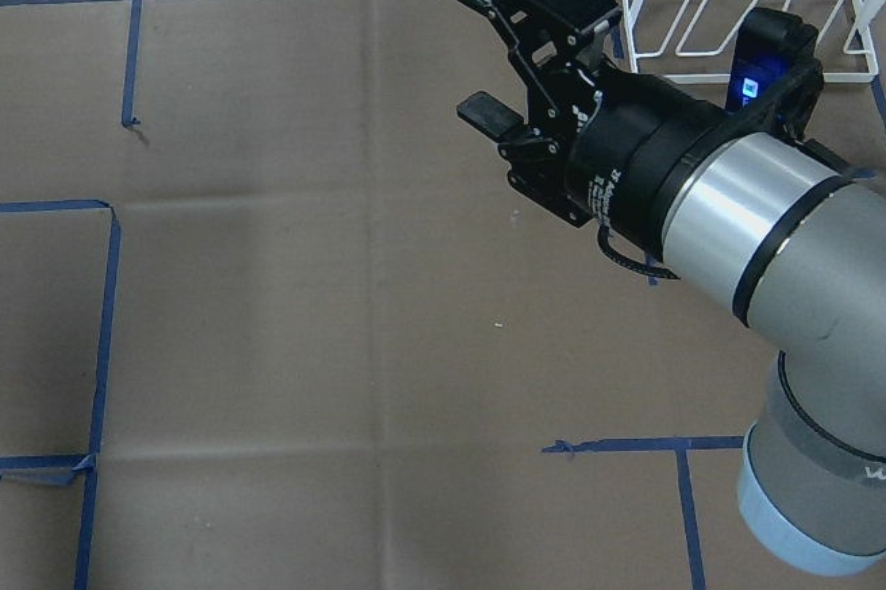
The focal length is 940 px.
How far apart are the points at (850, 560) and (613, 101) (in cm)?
24.0
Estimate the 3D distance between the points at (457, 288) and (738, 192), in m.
0.46
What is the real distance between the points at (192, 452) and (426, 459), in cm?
19.7
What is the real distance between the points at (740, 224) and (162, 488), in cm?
55.2
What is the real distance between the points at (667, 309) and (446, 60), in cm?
32.1
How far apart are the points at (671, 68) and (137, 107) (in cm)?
52.7
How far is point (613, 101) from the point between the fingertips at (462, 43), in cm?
12.8
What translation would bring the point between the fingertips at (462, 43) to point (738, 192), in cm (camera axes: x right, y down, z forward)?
9.7, 8.8, -14.9
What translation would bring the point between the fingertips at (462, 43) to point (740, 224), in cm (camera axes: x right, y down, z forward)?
9.7, 10.1, -15.1
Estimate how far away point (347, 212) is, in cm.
87.7
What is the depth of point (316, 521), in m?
0.77
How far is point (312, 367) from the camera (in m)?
0.82
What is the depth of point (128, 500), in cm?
77.9
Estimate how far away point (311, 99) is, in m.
0.93
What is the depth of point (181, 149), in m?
0.91
